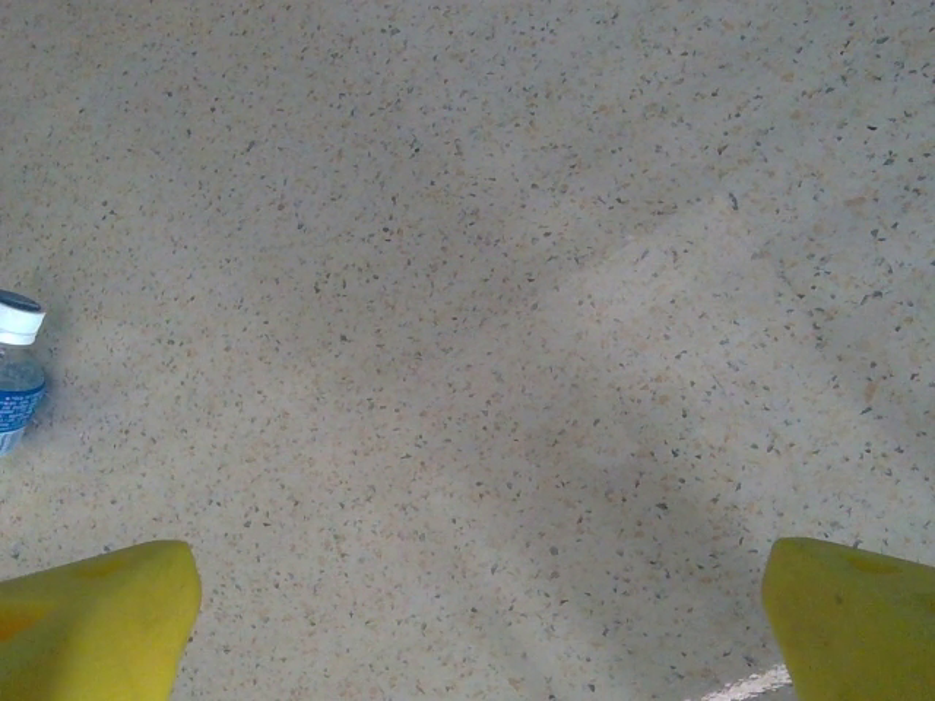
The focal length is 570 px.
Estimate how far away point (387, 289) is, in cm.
28.7
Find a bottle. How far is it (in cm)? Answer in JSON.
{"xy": [21, 314], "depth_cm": 31.2}
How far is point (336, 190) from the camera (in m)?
0.302
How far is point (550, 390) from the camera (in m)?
0.258
